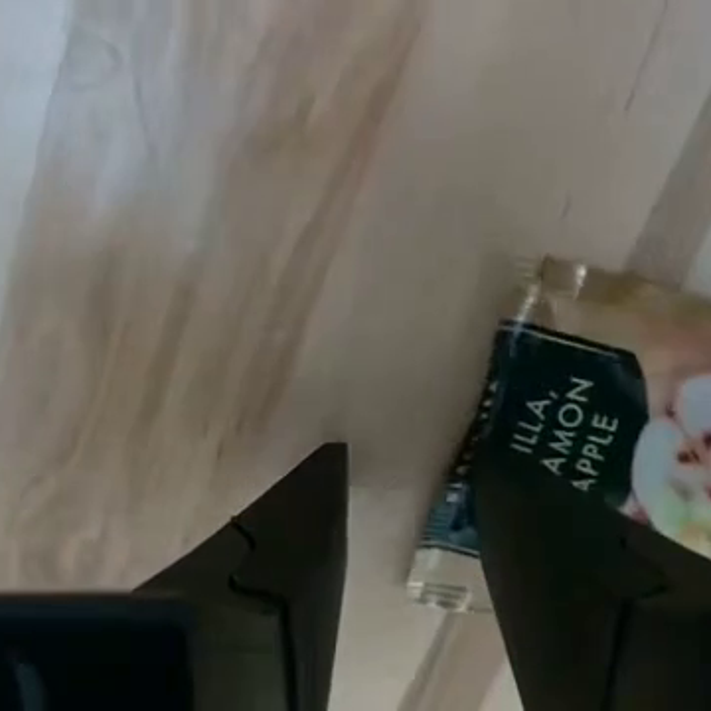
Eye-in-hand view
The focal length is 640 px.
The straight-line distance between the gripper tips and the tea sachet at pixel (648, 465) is 0.039 meters.
